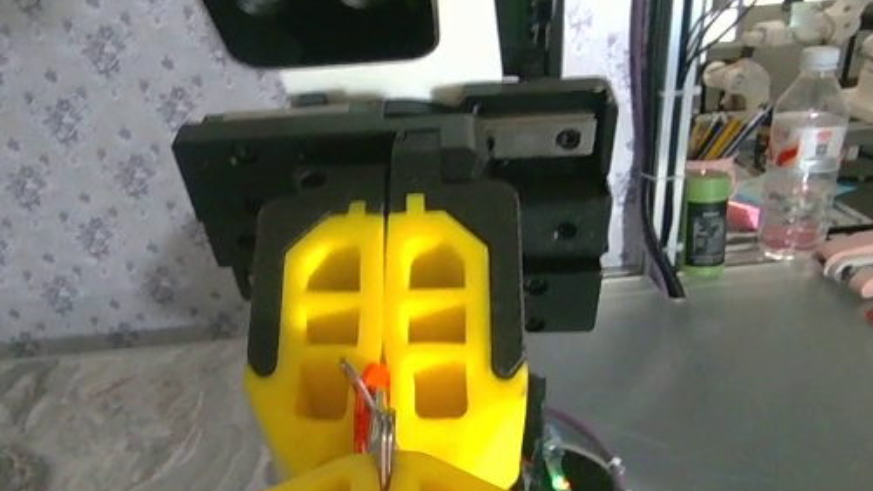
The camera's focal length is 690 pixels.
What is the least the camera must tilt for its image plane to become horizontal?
Approx. 64°.
